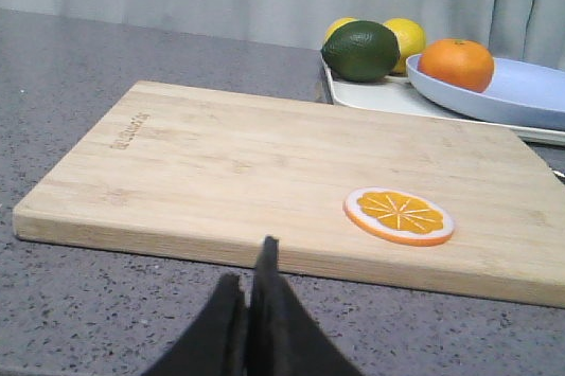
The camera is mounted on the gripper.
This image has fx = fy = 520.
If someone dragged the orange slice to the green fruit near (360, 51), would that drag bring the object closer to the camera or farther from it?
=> farther
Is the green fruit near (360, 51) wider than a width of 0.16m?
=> no
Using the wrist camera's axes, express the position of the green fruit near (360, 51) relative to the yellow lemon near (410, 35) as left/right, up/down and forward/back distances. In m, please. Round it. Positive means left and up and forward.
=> (+0.07, -0.04, -0.06)
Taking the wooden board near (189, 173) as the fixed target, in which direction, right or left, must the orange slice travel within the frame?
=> left
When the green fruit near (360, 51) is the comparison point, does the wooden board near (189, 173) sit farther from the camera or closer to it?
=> closer
